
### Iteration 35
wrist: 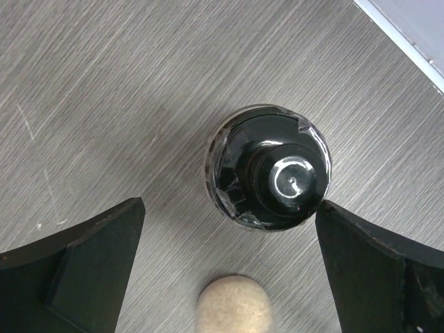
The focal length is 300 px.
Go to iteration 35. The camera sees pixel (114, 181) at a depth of 0.24 m.

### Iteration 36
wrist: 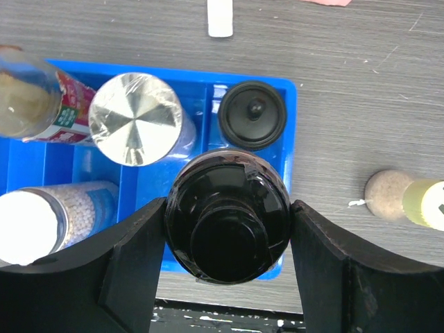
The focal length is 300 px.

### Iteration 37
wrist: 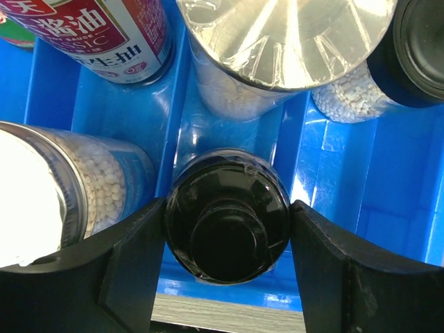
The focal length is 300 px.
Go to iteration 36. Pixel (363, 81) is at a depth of 0.37 m.
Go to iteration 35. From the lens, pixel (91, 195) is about 0.24 m away.
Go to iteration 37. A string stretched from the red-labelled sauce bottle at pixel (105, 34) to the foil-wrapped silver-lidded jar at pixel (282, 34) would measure 0.08 m.
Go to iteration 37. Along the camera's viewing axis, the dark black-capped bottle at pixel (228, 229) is 0.10 m out.
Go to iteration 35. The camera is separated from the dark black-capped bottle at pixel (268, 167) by 0.12 m.
